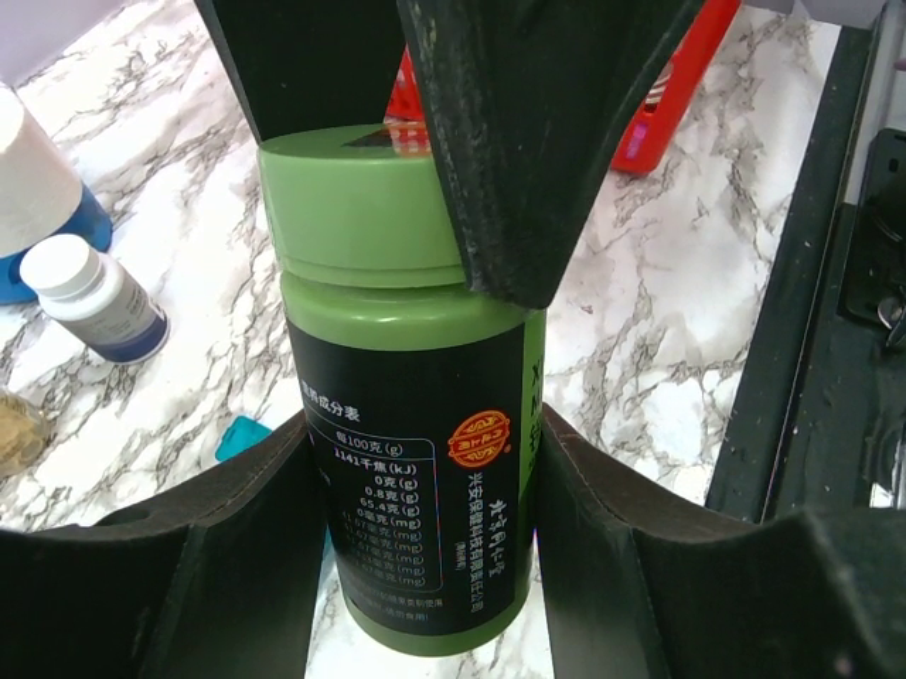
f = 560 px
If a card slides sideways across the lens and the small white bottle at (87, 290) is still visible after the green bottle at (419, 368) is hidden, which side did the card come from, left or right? Right
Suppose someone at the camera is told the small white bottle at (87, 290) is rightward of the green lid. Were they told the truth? No
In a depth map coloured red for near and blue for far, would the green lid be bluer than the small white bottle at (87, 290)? No
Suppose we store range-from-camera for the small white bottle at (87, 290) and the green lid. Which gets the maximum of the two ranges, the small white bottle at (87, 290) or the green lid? The small white bottle
